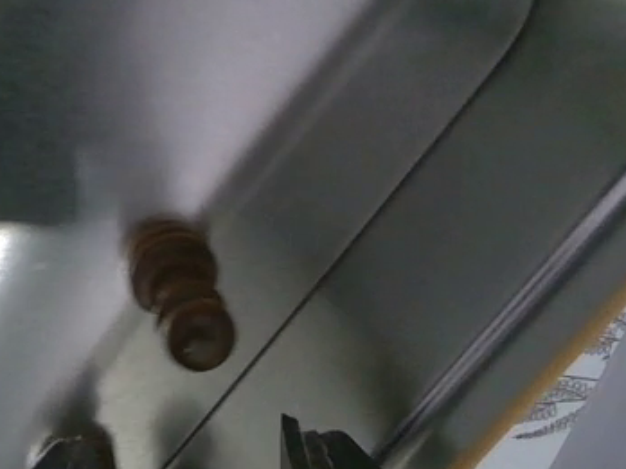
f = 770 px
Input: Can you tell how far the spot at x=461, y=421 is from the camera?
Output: About 11.0cm.
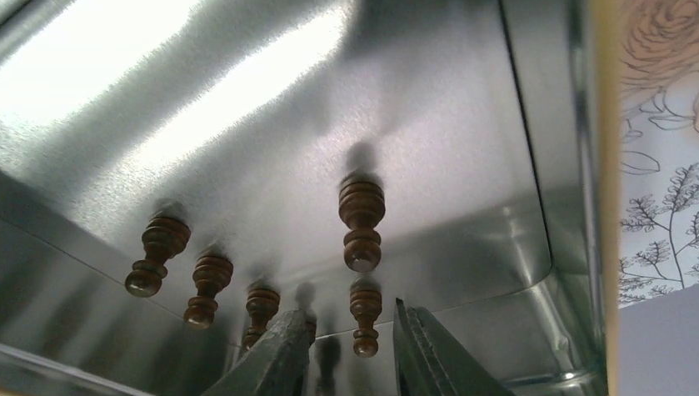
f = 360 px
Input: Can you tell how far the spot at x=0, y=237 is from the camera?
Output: About 13.6cm.
